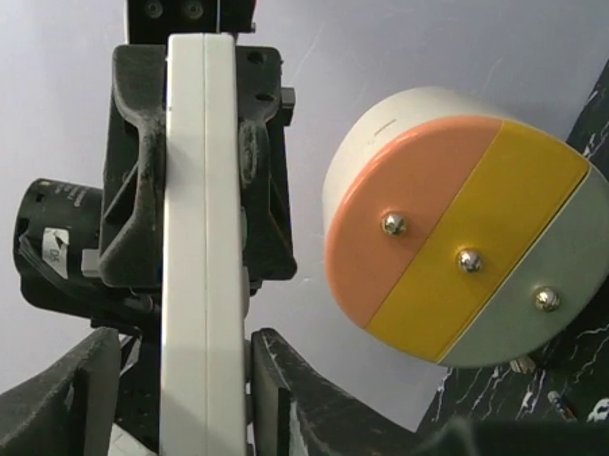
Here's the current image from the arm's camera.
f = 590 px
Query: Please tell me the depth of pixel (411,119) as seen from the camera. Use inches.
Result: 20.9 in
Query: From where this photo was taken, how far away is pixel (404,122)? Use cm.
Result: 52.9 cm
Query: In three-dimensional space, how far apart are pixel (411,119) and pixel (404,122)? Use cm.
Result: 0.7 cm
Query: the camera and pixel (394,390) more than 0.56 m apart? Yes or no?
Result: yes
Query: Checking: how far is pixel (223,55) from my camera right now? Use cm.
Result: 16.5 cm
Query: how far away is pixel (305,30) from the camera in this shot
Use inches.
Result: 28.1 in
